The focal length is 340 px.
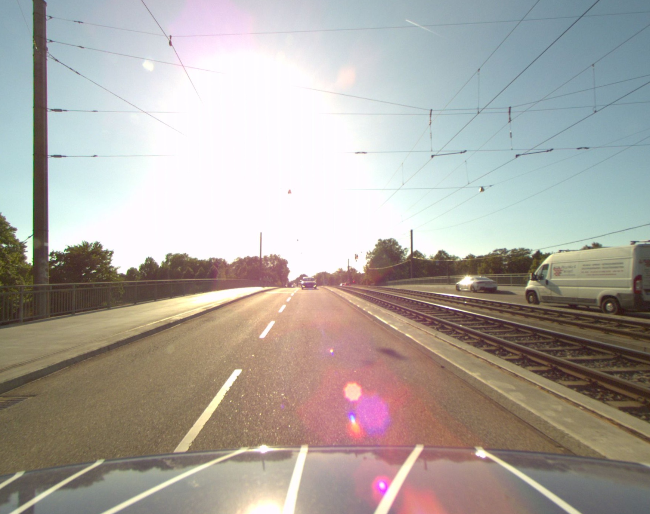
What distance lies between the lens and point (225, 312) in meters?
15.4

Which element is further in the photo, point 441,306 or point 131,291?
point 131,291

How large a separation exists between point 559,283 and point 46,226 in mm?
19970

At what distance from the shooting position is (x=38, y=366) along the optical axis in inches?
226

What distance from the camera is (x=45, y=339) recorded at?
8.13 m

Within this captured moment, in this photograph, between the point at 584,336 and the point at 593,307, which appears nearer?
the point at 584,336

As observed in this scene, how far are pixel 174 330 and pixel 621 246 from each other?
1534cm

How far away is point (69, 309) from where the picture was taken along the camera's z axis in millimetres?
12215

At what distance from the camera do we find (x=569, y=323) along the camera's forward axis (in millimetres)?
10362

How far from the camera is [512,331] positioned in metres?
8.57

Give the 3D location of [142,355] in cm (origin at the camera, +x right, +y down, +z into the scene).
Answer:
(-415, 223, 732)

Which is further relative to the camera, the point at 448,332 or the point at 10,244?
the point at 10,244

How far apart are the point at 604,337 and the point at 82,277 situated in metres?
51.5

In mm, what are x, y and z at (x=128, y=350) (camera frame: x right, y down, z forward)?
(-4741, 2245, 7741)

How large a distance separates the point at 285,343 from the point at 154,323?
560 cm

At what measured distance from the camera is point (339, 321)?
11.5 metres

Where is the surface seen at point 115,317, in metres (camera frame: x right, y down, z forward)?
(-8.14, 2.34, 12.56)

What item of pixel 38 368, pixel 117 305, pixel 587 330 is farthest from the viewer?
pixel 117 305

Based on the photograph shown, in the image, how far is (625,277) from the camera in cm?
1173

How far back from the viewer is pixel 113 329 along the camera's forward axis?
980 centimetres

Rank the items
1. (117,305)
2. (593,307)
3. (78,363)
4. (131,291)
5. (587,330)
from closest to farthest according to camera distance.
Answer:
(78,363), (587,330), (593,307), (117,305), (131,291)

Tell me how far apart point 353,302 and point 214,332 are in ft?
27.4

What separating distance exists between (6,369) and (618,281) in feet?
54.7
